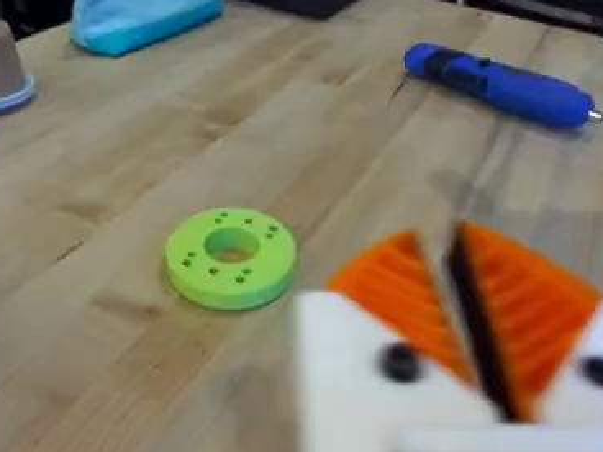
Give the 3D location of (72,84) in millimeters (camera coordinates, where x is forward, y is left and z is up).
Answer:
(613, 238, 147)

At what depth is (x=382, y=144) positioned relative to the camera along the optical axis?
56.8 centimetres

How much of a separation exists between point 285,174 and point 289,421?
0.242m

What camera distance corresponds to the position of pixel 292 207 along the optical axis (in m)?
0.478

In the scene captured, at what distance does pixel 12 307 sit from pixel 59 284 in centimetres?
3.2

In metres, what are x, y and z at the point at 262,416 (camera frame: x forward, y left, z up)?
(0.326, 0.021, -0.104)

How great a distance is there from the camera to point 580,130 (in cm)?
62.3

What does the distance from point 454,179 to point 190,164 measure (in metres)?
0.231

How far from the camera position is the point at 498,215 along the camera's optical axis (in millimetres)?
491

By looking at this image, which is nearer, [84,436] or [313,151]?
[84,436]

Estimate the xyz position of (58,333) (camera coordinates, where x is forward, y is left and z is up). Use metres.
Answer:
(0.358, 0.147, -0.065)

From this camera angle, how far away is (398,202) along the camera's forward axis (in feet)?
1.622

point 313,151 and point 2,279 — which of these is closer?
point 2,279

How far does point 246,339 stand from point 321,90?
0.358m

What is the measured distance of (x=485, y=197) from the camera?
0.511 meters

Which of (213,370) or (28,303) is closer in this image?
(213,370)

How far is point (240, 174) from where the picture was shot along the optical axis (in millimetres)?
508

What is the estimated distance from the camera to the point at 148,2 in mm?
691

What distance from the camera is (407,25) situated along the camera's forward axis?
830 millimetres

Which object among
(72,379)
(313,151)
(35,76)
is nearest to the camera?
(72,379)

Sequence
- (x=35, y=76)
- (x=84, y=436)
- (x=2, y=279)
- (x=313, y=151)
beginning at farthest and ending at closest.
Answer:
(x=35, y=76) → (x=313, y=151) → (x=2, y=279) → (x=84, y=436)

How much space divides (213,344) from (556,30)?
737mm

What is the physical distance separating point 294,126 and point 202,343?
280mm
